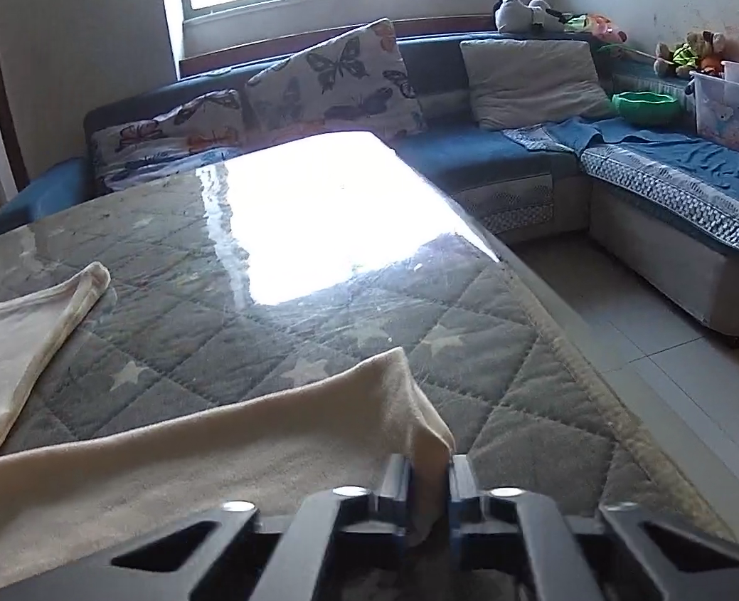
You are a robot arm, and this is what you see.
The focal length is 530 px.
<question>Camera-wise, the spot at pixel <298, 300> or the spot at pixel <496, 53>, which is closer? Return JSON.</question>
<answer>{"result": "spot at pixel <298, 300>"}</answer>
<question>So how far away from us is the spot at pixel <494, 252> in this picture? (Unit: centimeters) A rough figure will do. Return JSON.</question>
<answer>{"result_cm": 30}</answer>
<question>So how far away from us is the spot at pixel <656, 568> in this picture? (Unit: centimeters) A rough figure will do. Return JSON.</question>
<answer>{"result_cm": 6}</answer>
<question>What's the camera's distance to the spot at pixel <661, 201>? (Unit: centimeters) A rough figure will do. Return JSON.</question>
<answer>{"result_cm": 126}</answer>
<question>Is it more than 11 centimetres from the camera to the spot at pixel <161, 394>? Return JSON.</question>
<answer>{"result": true}</answer>
